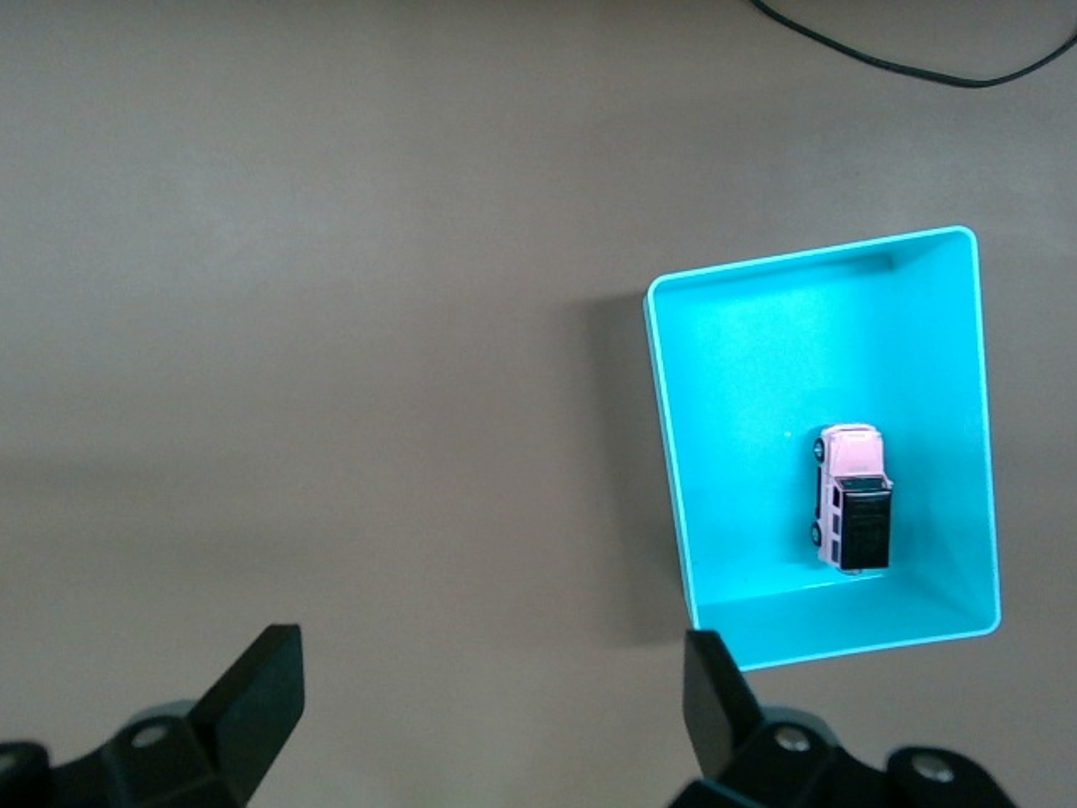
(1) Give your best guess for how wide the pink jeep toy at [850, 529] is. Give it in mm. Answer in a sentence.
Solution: The estimated width of the pink jeep toy at [850, 529] is 57 mm.
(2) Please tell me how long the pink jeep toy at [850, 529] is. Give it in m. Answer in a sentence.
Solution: The object referred to as the pink jeep toy at [850, 529] is roughly 0.121 m long.
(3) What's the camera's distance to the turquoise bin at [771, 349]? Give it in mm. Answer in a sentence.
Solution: The depth of the turquoise bin at [771, 349] is 563 mm.
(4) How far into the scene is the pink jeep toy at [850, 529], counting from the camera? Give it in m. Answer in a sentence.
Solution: The range from the camera to the pink jeep toy at [850, 529] is 0.521 m.
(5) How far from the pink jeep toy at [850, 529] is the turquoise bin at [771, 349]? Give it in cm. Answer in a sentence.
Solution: From the turquoise bin at [771, 349] to the pink jeep toy at [850, 529] it is 16.2 cm.
